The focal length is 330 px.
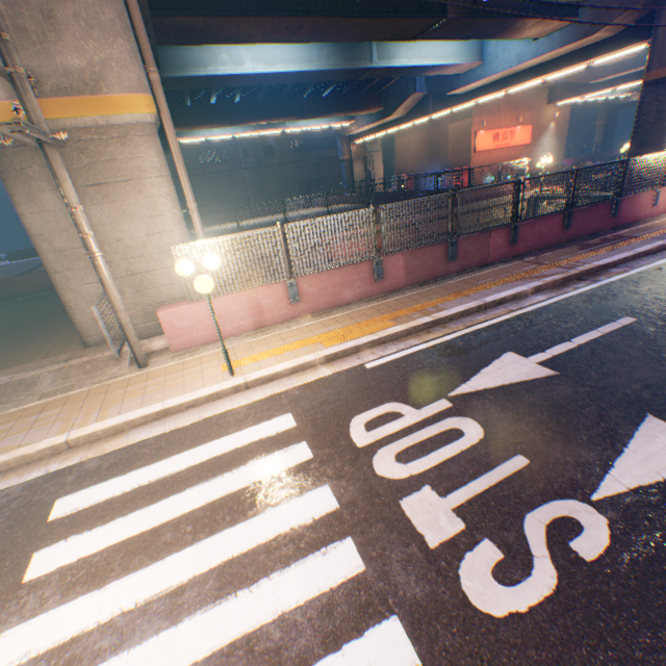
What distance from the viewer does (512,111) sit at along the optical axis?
30125 millimetres

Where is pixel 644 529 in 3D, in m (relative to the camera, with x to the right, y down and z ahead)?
(2.81, 1.77, 3.00)

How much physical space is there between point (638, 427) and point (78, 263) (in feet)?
33.6

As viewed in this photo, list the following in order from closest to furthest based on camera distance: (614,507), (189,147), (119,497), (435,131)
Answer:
(614,507)
(119,497)
(435,131)
(189,147)

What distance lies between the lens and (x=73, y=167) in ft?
22.2

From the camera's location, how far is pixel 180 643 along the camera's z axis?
2713 millimetres

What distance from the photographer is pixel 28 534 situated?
3.88 metres

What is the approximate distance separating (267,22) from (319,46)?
6.58 meters

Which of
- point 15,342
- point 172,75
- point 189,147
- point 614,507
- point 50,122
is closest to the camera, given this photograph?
point 614,507

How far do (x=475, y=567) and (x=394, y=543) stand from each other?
27.9 inches

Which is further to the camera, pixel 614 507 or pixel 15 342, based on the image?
pixel 15 342

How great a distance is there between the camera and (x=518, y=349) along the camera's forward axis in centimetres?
601

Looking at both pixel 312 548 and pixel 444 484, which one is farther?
pixel 444 484

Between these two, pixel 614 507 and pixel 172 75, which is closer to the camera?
pixel 614 507

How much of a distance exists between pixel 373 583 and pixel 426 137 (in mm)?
39566

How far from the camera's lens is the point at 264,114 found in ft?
84.3

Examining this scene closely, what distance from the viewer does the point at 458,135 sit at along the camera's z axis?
30500 mm

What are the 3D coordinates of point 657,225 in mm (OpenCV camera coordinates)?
(11240, -3735, 11547)

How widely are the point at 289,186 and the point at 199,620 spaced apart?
51.4 metres

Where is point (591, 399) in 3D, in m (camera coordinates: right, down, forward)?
(3.57, 0.91, 4.60)

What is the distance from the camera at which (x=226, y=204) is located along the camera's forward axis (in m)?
45.7

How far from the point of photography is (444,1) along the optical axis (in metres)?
12.4

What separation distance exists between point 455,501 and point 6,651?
166 inches
